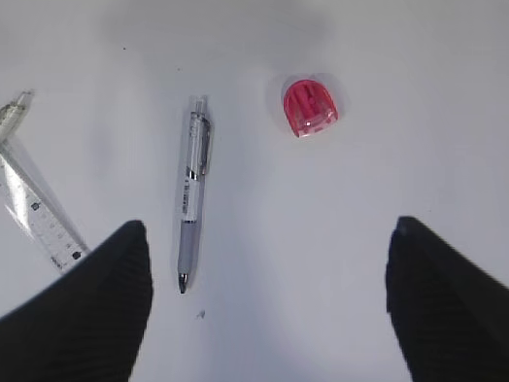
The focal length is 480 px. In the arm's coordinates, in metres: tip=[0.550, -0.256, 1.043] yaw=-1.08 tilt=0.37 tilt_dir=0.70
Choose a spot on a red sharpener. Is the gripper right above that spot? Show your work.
Red sharpener: at (310, 109)
Going straight down, the gripper lands at: (285, 142)
Error right in the image: about 0.019 m
Error up in the image: about 0.027 m
Image right, in the arm's axes = (cos(yaw), sin(yaw)) = (cos(-1.08), sin(-1.08)) = (0.471, -0.882)
Image up, in the arm's axes = (-sin(yaw), cos(yaw)) = (0.882, 0.471)
Move = error right * image right + error up * image up = 0.019 * (0.471, -0.882) + 0.027 * (0.882, 0.471) = (0.033, -0.004) m
Goal = tip + move = (0.550, -0.256) + (0.033, -0.004) = (0.583, -0.260) m
Length of the move = sqrt(0.033^2 + (-0.004)^2) = 0.033 m
Lined up (within 0.02 m)? 0.033 >= 0.02, so no
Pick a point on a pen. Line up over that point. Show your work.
Pen: at (200, 128)
Going straight down, the gripper lands at: (285, 142)
Error right in the image: about -0.066 m
Error up in the image: about 0.013 m
Image right, in the arm's axes = (cos(yaw), sin(yaw)) = (cos(-1.08), sin(-1.08)) = (0.471, -0.882)
Image up, in the arm's axes = (-sin(yaw), cos(yaw)) = (0.882, 0.471)
Move = error right * image right + error up * image up = -0.066 * (0.471, -0.882) + 0.013 * (0.882, 0.471) = (-0.020, 0.064) m
Goal = tip + move = (0.550, -0.256) + (-0.020, 0.064) = (0.530, -0.192) m
Length of the move = sqrt((-0.020)^2 + 0.064^2) = 0.067 m
Already lined up (within 0.02 m)? 0.067 >= 0.02, so no
